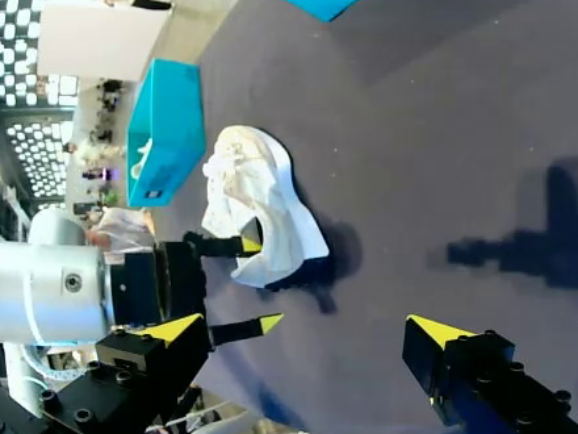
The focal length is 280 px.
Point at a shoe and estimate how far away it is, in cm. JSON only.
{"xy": [258, 203], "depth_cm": 34.3}
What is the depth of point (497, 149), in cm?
21.0
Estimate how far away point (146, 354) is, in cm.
6.4
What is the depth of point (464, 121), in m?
0.231
